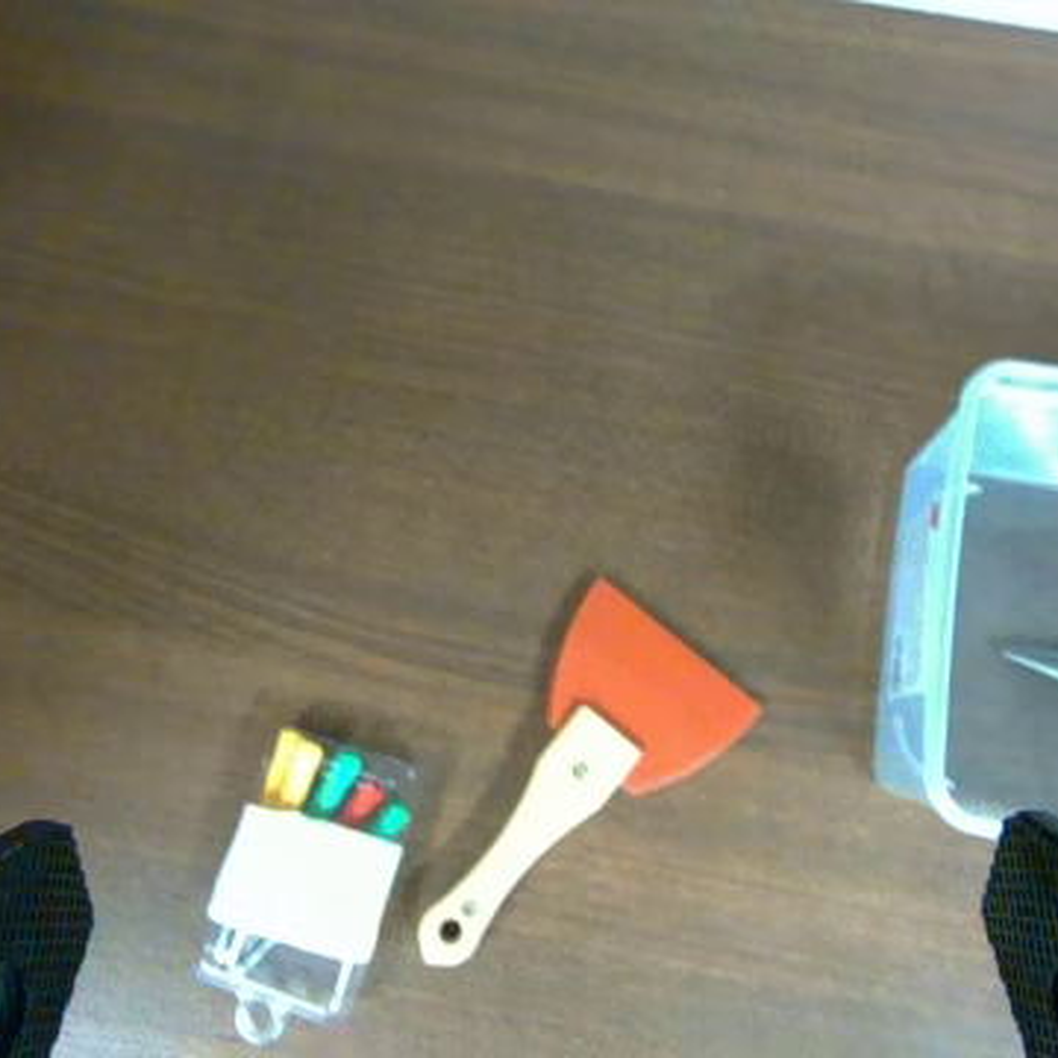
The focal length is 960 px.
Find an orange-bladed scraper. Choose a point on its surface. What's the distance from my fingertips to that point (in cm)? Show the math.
Where the fingertips would meet: pixel (533, 868), depth ≈ 9.5 cm
Orange-bladed scraper: pixel (648, 709), depth ≈ 44.0 cm
Ahead = object depth − fingertip depth = 44.0 − 9.5 = 34.5 cm
Right of the fingertips ≈ 4.9 cm
Down from the fingertips ≈ 4.9 cm
Straight-line distance = √(ahead² + right² + down²) = √(34.5² + 4.9² + 4.9²) = 35.2 cm
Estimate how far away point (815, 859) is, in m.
0.43
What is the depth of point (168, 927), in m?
0.43
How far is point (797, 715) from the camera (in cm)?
44.6
